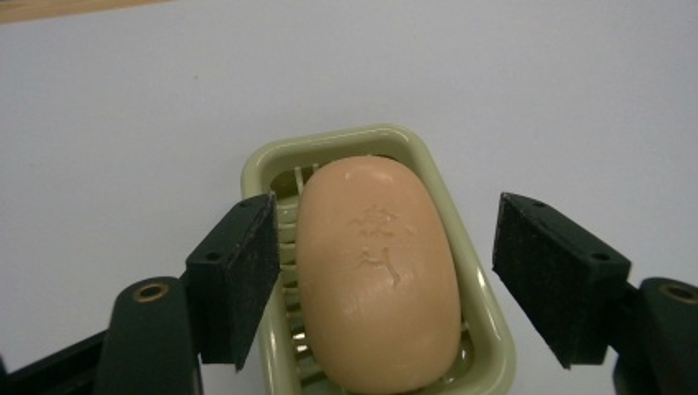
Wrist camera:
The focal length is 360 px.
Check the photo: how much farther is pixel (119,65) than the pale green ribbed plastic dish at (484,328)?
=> 0.102 m
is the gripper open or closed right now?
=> the gripper is open, with a wide gap between its fingers.
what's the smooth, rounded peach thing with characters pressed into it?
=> it looks like a bar of soap.
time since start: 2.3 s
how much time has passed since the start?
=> 2.3 seconds have passed since the start.
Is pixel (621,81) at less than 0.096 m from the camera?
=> nope
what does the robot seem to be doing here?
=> it seems to be lining up to grab the item between its fingers, or it has just let go of it.
